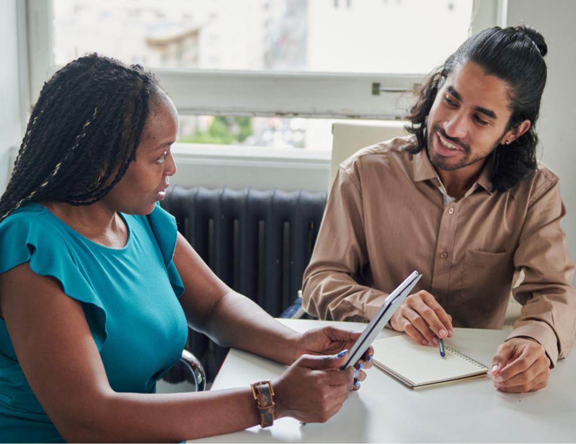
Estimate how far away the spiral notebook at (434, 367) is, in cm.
122.0
